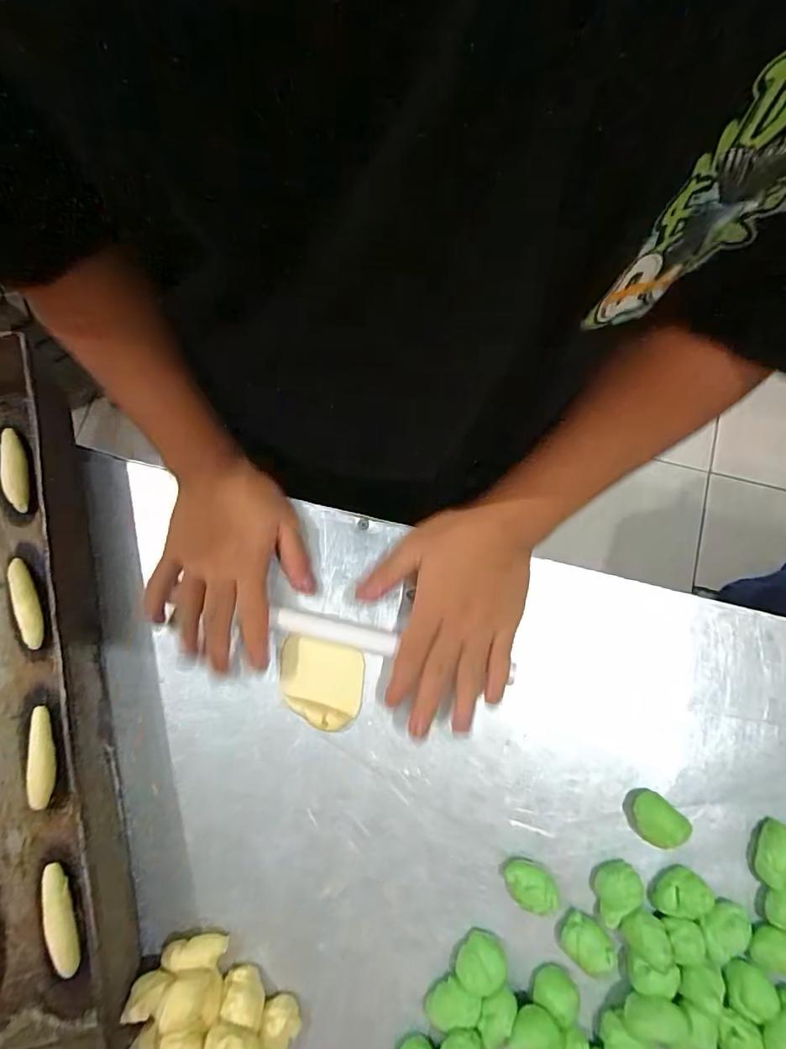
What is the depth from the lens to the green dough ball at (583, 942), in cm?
35.4
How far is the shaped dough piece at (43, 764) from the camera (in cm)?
38.2
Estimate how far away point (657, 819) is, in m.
0.359
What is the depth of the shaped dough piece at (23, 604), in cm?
40.8
